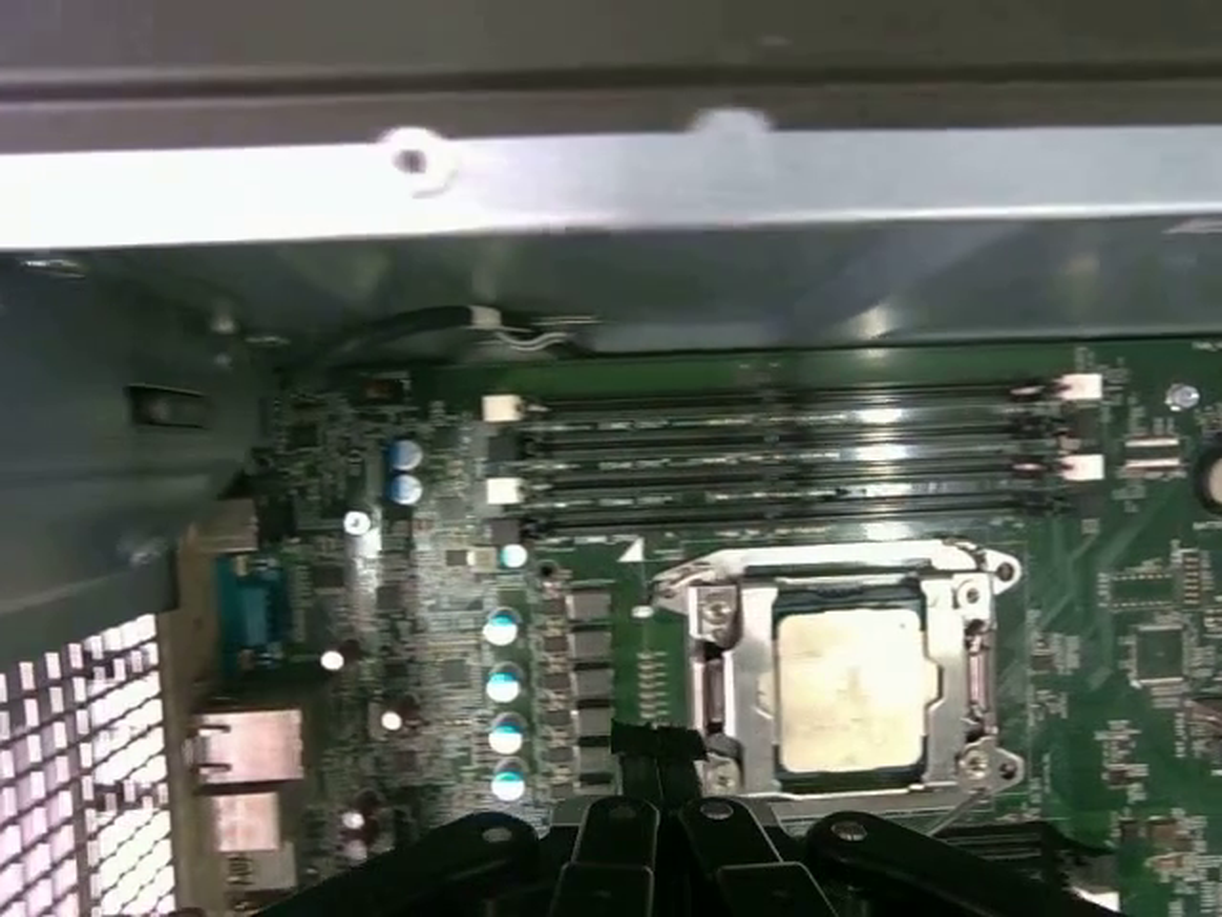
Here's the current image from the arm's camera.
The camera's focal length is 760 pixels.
| grip width for the cpu | 45 mm |
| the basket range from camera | no basket visible |
| motherboard (x, y) | column 1182, row 631 |
